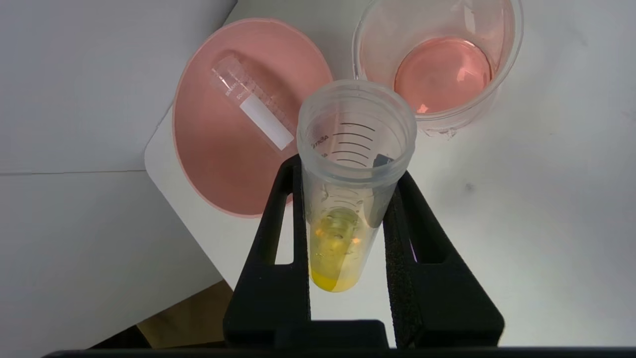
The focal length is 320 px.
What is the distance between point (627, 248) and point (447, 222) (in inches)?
4.40

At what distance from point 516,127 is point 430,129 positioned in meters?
0.060

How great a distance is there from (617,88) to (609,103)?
0.010 meters

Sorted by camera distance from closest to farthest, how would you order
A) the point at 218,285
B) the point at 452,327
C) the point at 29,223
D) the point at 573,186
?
the point at 452,327
the point at 573,186
the point at 29,223
the point at 218,285

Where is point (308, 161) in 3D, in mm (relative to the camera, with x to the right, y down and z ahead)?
(-2, -4, 93)

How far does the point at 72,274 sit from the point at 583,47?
605 mm

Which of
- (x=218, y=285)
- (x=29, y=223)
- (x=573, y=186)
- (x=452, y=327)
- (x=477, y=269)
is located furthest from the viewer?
(x=218, y=285)

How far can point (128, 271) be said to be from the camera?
543 millimetres

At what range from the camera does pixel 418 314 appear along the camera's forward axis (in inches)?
2.69

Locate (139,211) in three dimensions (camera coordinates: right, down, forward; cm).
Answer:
(-25.4, 5.0, 46.3)

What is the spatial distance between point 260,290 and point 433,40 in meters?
0.249

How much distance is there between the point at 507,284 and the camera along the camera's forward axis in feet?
0.795

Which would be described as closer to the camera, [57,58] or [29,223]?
[57,58]

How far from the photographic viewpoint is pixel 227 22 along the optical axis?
33.5 centimetres

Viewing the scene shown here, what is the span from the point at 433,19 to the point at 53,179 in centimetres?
39.1

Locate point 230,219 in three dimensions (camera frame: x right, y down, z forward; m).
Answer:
(-0.091, 0.046, 0.348)

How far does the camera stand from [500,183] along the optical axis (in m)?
0.241

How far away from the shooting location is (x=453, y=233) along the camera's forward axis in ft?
0.842

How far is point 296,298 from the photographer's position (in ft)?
0.234

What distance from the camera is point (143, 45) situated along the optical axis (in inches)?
11.60

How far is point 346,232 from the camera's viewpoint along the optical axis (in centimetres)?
11.1

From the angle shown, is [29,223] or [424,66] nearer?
[424,66]

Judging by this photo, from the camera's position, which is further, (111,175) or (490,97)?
(111,175)
